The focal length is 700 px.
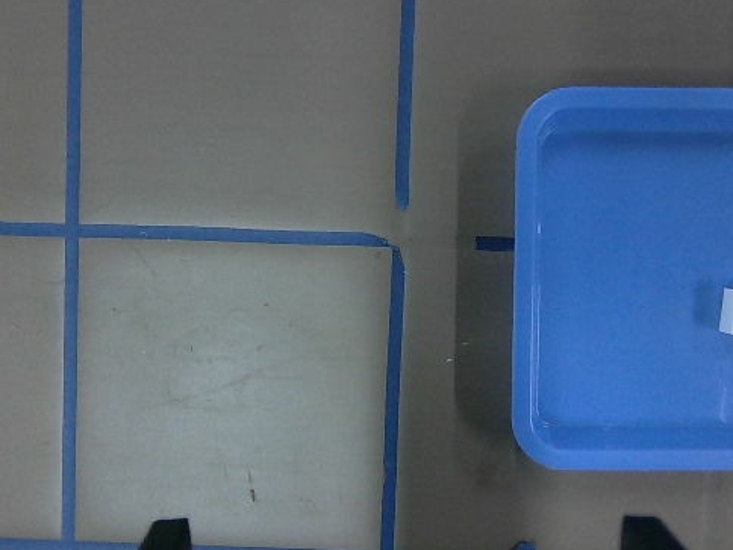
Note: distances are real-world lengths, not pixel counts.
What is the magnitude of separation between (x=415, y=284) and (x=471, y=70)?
0.161 meters

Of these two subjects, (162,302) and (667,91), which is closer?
(667,91)

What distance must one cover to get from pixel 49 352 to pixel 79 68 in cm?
21.0

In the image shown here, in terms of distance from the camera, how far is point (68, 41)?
1.662 feet

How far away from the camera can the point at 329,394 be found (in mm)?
525

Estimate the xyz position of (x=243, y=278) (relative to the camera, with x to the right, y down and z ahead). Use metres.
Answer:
(-0.091, 0.002, 0.519)

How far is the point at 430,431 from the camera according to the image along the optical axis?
527 millimetres

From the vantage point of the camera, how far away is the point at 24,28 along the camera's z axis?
0.505m

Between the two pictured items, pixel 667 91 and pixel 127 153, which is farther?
pixel 127 153

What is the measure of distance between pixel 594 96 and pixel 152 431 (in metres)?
0.399

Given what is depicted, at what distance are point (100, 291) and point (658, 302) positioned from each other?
16.23 inches

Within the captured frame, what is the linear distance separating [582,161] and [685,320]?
0.141m

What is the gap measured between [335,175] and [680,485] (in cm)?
34.8

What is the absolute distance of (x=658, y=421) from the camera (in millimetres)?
528

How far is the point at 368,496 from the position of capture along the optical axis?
20.86 inches

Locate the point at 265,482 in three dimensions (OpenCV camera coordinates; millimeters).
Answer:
(-76, 156, 529)

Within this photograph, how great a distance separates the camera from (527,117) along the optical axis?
48.0 cm

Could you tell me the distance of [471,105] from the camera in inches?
20.19

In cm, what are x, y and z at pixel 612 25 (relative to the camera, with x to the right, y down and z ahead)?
(17.8, -18.1, 51.0)

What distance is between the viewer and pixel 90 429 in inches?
20.64

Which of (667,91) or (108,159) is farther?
(108,159)
